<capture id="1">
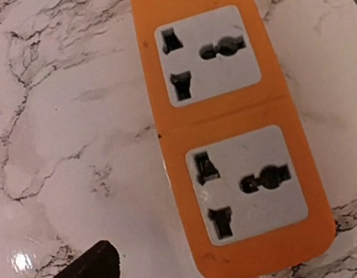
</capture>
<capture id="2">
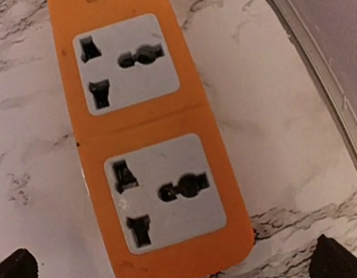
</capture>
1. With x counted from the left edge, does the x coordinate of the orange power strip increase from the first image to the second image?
No
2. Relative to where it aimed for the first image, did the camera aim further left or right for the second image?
Right
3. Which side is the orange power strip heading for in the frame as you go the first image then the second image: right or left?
Left
